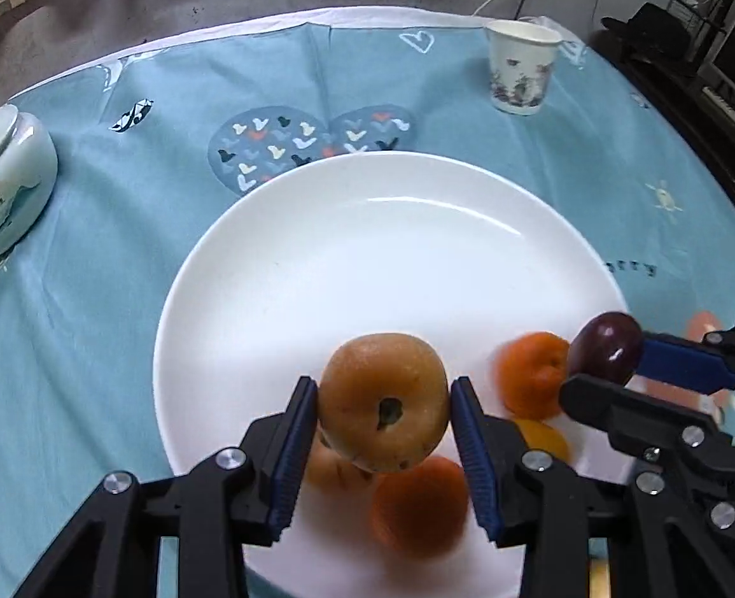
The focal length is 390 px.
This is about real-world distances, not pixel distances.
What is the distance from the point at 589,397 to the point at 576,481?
47 millimetres

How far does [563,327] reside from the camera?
0.702ft

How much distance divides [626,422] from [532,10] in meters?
1.171

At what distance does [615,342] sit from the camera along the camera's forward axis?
0.107 metres

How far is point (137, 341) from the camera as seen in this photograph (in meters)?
0.198

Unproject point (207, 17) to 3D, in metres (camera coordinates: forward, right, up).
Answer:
(0.687, -0.384, 0.654)

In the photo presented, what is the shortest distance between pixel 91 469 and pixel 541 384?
0.238 m

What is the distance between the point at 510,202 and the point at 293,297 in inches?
5.76

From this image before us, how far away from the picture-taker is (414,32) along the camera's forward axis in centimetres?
38.2

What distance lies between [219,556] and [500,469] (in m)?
0.059

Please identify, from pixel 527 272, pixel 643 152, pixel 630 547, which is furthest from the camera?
pixel 643 152

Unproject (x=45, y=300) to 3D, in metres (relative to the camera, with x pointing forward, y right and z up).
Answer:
(0.198, -0.218, -0.003)

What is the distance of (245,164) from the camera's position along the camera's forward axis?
26.7cm

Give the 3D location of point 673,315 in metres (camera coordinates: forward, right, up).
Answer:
(0.227, 0.228, -0.015)

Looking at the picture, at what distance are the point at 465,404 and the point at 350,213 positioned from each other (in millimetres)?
158

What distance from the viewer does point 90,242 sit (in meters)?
0.225

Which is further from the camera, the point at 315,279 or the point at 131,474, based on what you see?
the point at 315,279

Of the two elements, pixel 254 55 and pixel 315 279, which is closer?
pixel 315 279

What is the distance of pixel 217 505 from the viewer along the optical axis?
6.3 cm

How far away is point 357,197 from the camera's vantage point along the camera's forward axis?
0.235 meters

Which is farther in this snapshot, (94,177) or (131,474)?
(94,177)

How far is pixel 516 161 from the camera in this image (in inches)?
11.33

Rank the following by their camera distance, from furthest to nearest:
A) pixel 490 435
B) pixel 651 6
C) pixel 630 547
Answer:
pixel 651 6 > pixel 490 435 > pixel 630 547
